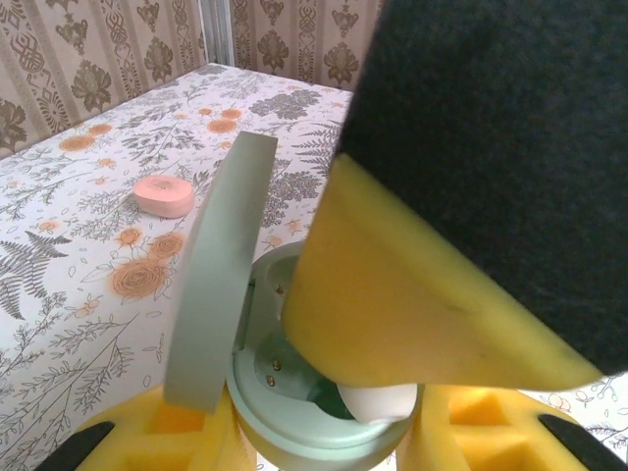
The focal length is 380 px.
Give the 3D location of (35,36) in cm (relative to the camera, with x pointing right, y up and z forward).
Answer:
(-35.1, 24.8, 47.2)

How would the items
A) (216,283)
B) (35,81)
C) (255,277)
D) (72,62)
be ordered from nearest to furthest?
(216,283)
(255,277)
(35,81)
(72,62)

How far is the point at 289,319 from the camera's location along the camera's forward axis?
0.06 meters

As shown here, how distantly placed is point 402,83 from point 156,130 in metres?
0.55

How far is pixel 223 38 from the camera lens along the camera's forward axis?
2.441 feet

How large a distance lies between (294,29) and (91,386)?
65.7 cm

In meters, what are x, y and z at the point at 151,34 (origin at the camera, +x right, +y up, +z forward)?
(-0.274, 0.333, 0.626)

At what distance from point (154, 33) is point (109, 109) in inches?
6.01

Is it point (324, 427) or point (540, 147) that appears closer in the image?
point (540, 147)

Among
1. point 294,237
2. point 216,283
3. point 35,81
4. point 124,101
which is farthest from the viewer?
point 124,101

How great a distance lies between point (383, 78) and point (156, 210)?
37.6 centimetres

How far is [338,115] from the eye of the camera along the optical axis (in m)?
0.57

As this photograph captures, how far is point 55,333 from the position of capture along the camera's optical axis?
0.28 metres

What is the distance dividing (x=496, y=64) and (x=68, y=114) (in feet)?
2.12

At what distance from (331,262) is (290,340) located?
0.03m

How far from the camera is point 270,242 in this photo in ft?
1.18

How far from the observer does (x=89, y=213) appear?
37.7cm

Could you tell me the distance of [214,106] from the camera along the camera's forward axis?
57.8 centimetres

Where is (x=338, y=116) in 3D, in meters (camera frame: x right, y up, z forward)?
(0.031, 0.179, 0.572)

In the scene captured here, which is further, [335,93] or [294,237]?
[335,93]

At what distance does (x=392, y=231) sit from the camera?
0.04 metres

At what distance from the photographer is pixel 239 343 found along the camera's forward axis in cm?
7.4
